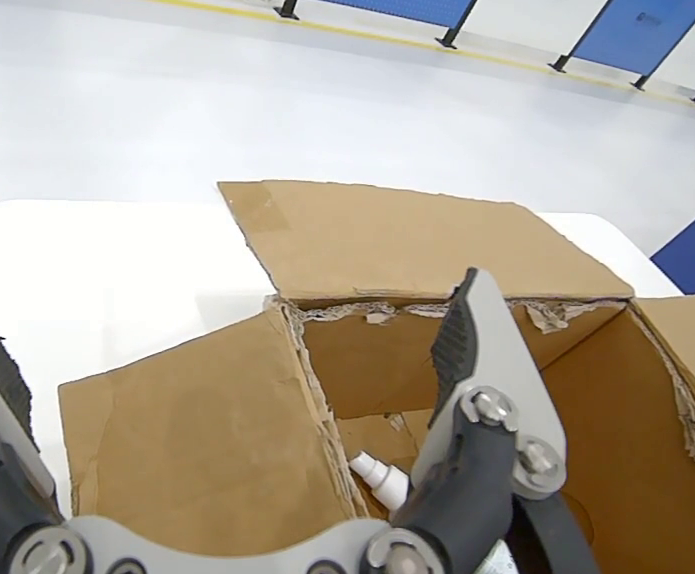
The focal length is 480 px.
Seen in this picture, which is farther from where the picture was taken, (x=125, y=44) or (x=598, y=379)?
(x=125, y=44)

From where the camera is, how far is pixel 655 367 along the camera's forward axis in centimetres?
40.3

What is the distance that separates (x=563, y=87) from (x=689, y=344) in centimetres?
470.6

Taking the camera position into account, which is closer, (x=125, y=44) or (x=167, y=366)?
(x=167, y=366)

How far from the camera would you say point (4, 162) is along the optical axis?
120.4cm

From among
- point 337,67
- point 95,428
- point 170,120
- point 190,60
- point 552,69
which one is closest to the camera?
point 95,428

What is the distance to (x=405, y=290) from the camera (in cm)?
29.2

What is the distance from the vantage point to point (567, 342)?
1.407 feet

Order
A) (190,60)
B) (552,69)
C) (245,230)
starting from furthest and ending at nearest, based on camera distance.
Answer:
(552,69), (190,60), (245,230)

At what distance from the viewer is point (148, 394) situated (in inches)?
8.64

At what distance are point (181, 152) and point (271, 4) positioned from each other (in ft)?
6.301

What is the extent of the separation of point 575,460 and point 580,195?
2780 mm

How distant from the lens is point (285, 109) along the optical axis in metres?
2.153

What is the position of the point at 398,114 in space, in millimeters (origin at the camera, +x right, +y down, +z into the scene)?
(273, -916, 2625)

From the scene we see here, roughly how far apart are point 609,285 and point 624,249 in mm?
577

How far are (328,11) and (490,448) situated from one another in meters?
3.690

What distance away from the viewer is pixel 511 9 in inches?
160.91

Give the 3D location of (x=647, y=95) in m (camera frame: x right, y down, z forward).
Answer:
(3.096, -2.001, 5.564)

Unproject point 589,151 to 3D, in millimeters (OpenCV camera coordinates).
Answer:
(1588, -909, 3550)

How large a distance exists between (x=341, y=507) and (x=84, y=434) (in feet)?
0.405

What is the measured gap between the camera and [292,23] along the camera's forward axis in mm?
2940

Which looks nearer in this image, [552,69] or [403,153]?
[403,153]

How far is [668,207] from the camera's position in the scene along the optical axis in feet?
11.376
